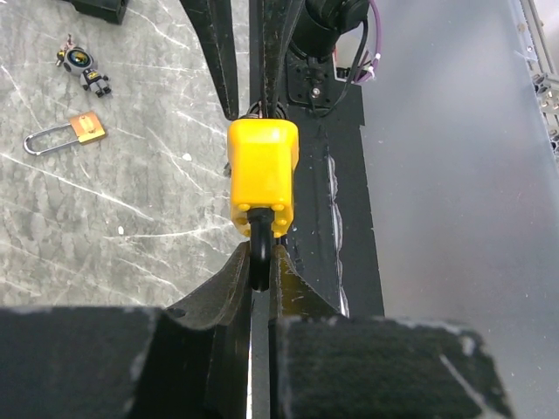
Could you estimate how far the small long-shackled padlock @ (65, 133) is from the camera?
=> 352 millimeters
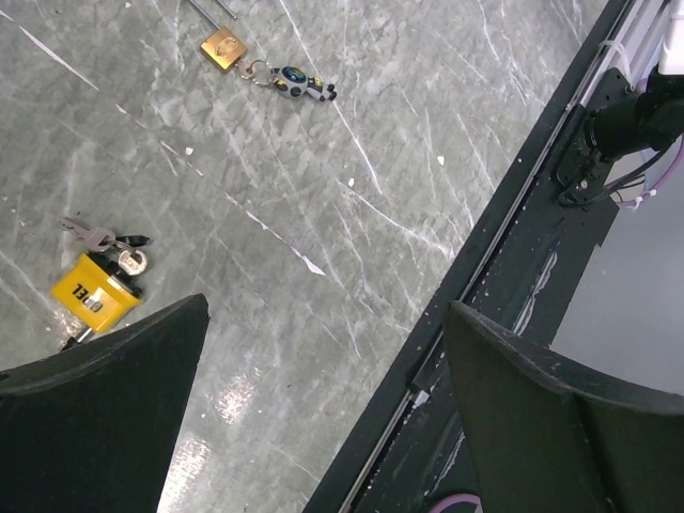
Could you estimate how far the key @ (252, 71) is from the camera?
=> 356 millimeters
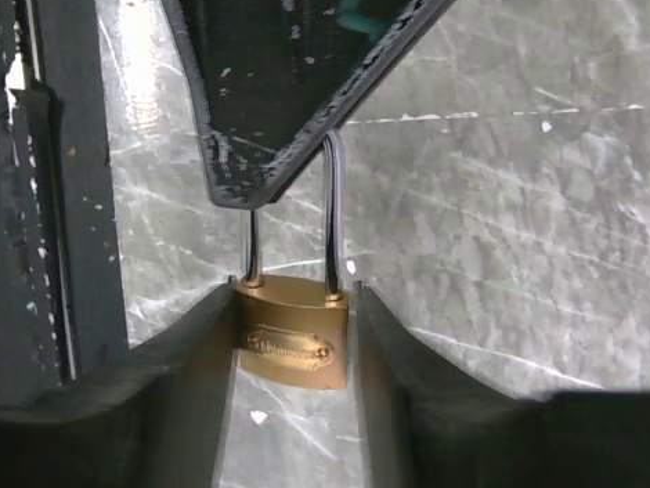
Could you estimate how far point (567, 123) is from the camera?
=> 324 millimeters
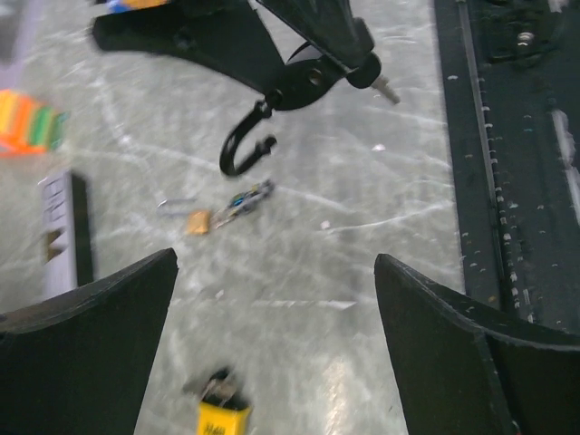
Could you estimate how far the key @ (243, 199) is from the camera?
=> 407 millimeters
